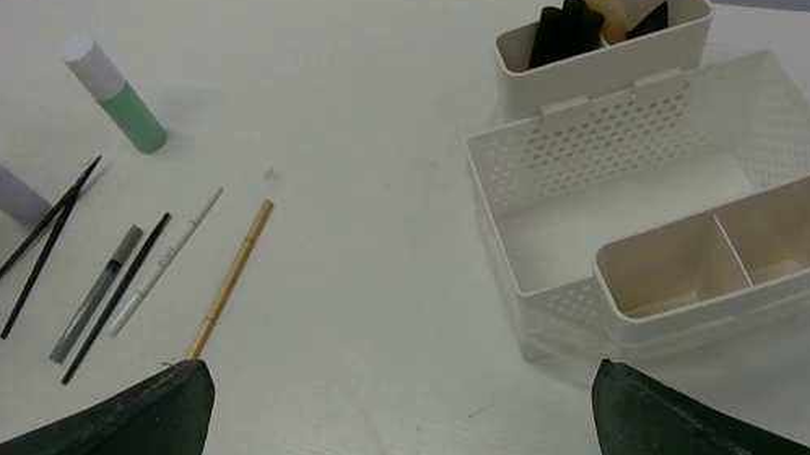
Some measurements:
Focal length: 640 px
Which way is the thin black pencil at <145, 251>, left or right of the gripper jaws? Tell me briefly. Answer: Easy: left.
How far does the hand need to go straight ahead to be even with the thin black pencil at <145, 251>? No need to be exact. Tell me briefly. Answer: Close to 29 cm.
